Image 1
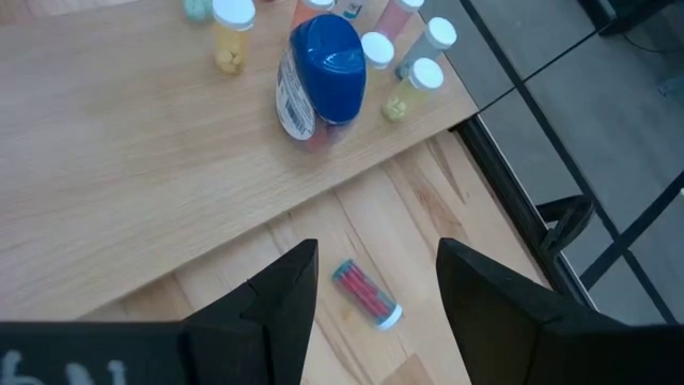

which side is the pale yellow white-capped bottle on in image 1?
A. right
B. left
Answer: B
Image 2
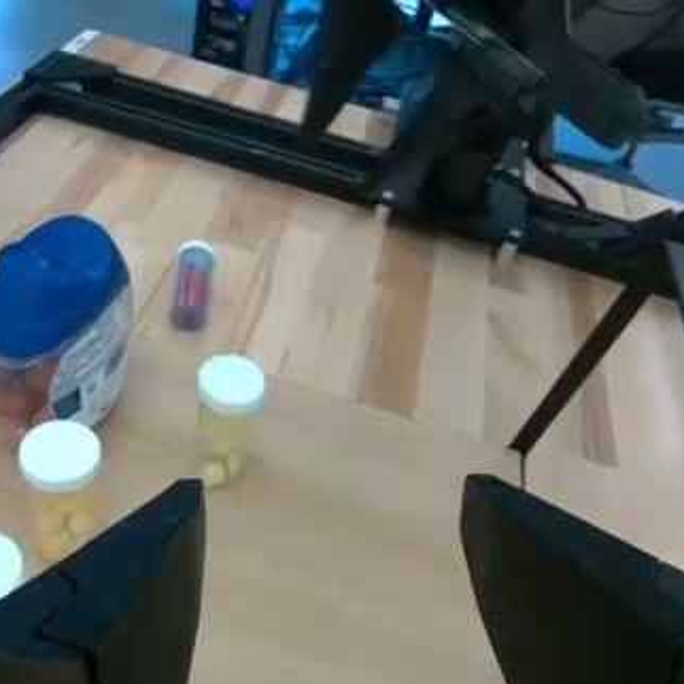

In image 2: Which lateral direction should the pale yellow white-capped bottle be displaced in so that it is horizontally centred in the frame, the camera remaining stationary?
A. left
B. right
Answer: B
